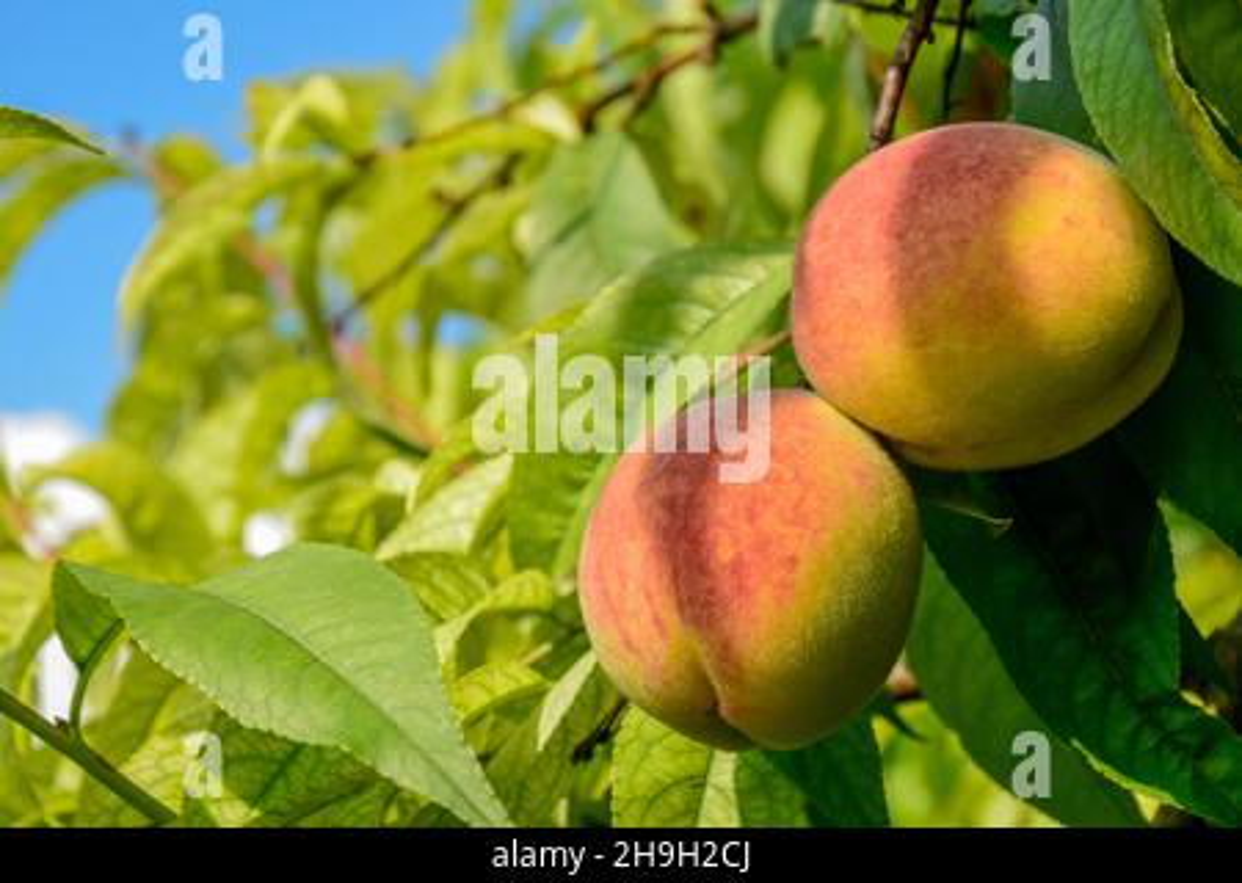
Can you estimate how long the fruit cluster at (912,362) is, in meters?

approximately 0.128 meters

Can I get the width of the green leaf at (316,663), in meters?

approximately 0.034 meters

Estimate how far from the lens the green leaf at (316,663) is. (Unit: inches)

approximately 20.8 inches

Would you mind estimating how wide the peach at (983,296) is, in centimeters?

approximately 6.9 centimeters

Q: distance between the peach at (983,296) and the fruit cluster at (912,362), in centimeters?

approximately 1.8 centimeters

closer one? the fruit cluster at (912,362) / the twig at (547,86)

the fruit cluster

